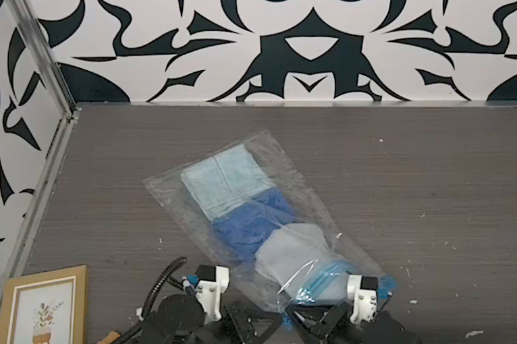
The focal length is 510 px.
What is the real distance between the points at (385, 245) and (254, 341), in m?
0.382
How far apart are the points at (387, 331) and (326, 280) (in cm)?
17.0
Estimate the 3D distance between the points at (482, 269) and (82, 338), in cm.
72.9
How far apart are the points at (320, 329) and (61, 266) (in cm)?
52.6
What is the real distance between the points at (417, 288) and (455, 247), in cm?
12.0
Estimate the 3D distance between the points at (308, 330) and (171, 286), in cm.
20.9
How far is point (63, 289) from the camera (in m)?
0.920
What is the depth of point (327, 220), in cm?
101.9
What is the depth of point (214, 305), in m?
0.725
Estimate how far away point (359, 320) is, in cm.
74.2
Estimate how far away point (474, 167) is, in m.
1.122
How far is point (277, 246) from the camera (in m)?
0.912
